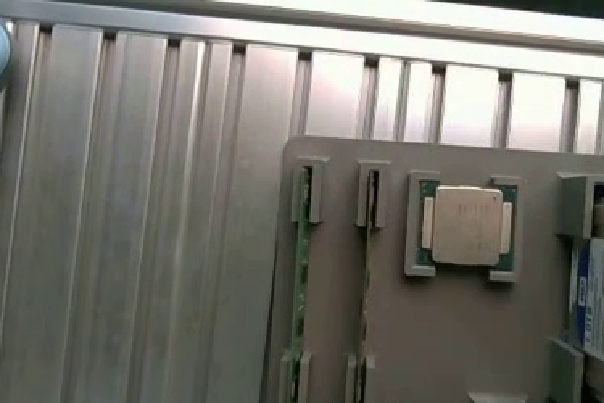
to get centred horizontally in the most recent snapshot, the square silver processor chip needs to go left.
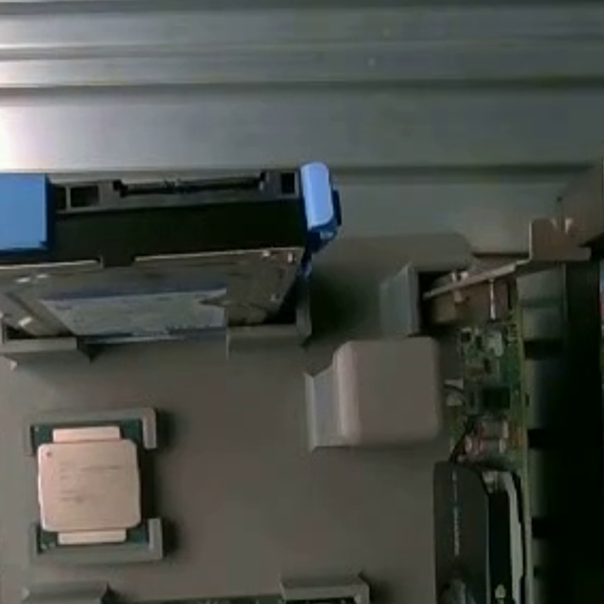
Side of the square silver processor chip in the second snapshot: left.
